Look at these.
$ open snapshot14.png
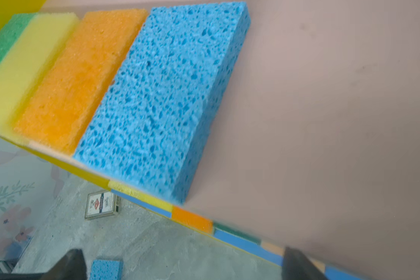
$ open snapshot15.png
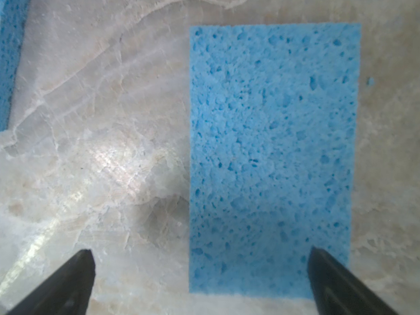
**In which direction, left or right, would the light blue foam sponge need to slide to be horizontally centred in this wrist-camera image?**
left

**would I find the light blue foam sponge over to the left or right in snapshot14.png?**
left

